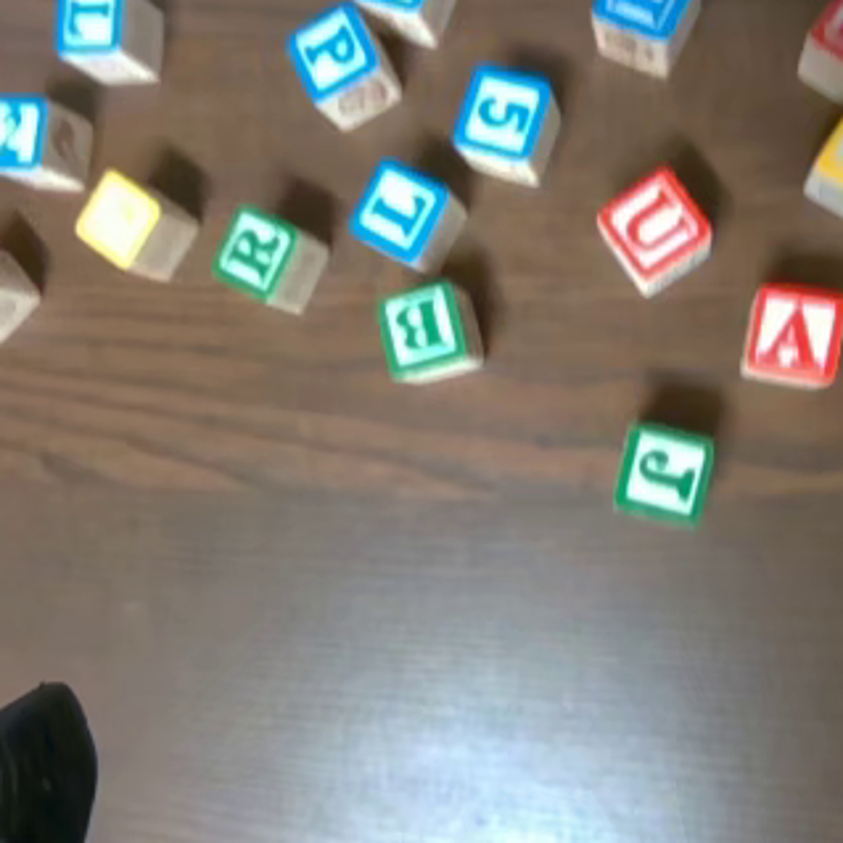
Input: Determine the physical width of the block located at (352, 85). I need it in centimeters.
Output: Approximately 3 centimeters.
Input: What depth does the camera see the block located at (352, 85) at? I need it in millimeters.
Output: Roughly 327 millimeters.
